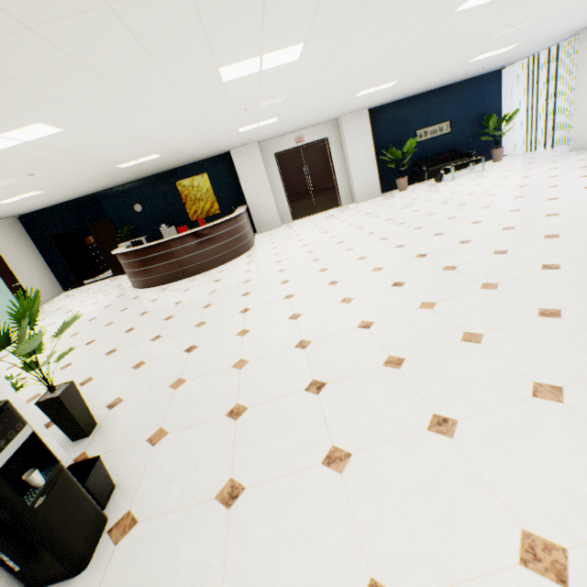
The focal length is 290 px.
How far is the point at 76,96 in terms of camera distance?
283 centimetres

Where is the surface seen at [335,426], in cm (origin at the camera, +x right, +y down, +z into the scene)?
(32, 101, 222)

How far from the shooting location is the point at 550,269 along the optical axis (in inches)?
132

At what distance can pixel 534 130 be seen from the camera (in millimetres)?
65188

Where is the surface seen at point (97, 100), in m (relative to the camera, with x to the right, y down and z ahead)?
(-2.04, -2.01, 3.06)

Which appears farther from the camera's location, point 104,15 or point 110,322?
point 110,322

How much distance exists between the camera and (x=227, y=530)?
1.76m

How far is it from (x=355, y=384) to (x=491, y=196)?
6.64 metres

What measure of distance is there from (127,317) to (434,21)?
7037 mm

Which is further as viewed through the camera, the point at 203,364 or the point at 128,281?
the point at 128,281

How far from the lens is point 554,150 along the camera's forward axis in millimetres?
9797

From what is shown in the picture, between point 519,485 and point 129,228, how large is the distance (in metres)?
12.5

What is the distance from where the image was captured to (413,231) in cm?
607

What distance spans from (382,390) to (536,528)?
1.16 metres

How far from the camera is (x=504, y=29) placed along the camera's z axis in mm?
5242

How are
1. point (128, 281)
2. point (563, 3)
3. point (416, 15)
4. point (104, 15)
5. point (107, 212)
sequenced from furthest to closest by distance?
point (107, 212), point (128, 281), point (563, 3), point (416, 15), point (104, 15)

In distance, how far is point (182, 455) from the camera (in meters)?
2.38

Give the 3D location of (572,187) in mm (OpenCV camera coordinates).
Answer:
(5509, -2089, 5789)

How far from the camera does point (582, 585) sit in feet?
3.89

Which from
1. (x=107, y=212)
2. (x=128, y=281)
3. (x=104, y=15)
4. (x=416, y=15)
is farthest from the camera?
(x=107, y=212)

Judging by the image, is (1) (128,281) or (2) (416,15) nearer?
(2) (416,15)

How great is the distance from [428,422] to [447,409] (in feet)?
0.58

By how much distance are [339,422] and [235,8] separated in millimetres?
3228
